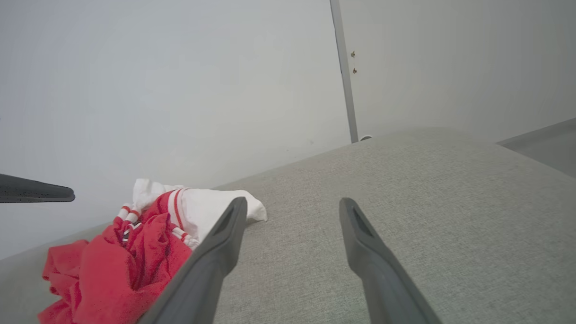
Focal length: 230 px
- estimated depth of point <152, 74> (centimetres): 45
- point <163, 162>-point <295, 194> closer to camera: point <295, 194>
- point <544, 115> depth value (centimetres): 70
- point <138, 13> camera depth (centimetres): 41
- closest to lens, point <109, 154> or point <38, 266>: point <38, 266>
